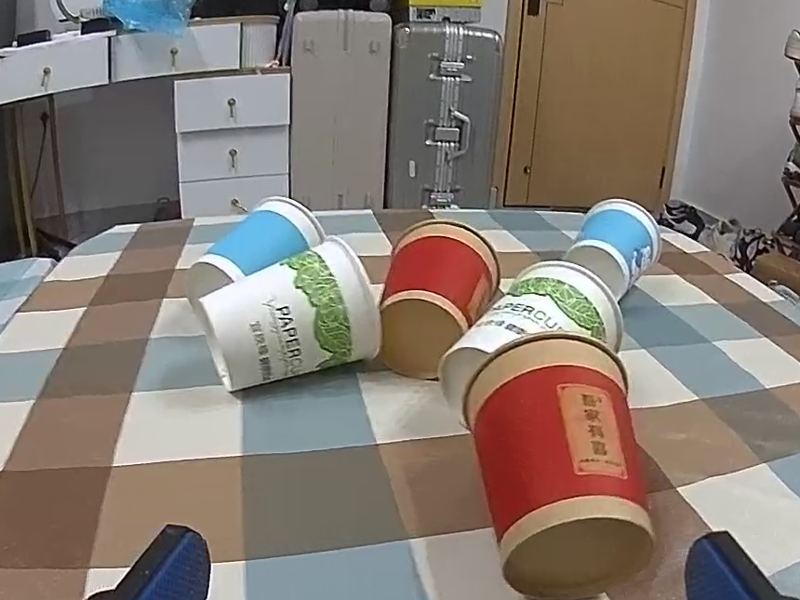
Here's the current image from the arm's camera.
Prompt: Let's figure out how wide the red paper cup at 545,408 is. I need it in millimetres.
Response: 57 mm

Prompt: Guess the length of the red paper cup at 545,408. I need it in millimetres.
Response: 104 mm

